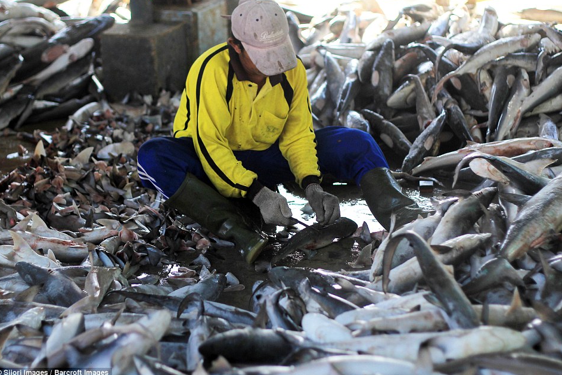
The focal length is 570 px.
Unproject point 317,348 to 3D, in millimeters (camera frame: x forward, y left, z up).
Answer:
(1843, -117, -516)

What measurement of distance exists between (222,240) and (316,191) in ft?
2.13

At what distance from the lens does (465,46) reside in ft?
17.4

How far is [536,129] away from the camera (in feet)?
15.6

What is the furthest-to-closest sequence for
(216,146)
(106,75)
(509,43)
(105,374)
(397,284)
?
1. (106,75)
2. (509,43)
3. (216,146)
4. (397,284)
5. (105,374)

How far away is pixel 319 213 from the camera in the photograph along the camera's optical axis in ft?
11.2

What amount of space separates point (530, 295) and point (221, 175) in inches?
70.2

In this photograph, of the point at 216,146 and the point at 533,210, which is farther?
the point at 216,146

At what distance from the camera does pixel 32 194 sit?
4072 mm

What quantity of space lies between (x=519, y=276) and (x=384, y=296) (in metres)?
0.55

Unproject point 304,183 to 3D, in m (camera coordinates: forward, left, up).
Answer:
(3.56, -0.14, 0.03)

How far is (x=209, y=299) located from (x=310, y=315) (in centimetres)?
81

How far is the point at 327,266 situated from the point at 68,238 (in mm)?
1549

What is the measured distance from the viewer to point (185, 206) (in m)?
3.40

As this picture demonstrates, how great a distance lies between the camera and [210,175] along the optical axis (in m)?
3.38

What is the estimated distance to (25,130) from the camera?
20.1 feet

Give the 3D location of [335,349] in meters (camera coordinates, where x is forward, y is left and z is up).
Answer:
(1.84, -0.18, -0.52)

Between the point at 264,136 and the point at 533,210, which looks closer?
the point at 533,210

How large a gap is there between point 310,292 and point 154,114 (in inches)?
178

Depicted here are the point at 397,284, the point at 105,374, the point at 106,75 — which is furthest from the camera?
the point at 106,75

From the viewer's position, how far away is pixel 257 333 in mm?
1946

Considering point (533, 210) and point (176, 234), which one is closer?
point (533, 210)

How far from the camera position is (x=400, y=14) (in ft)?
25.1
